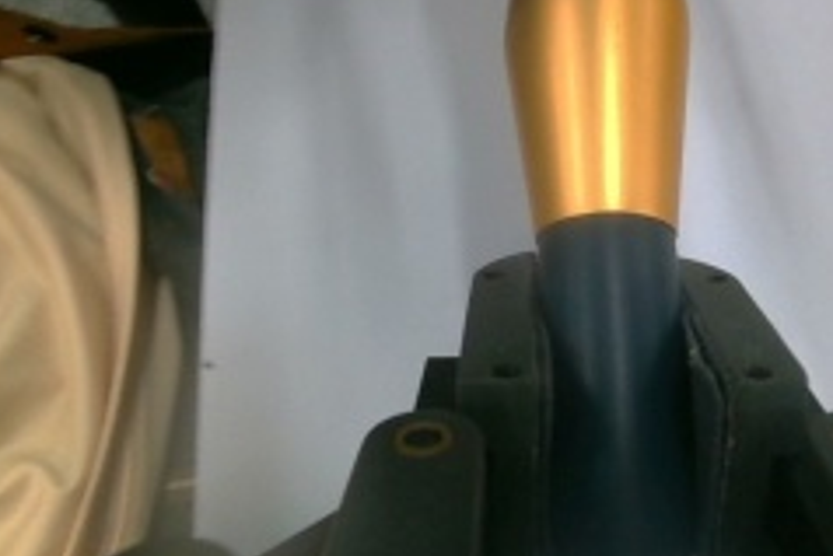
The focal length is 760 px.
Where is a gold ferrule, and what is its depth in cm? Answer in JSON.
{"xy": [600, 64], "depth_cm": 7.7}
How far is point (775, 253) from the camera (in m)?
0.177
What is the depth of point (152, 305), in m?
0.278
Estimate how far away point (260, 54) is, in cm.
21.2
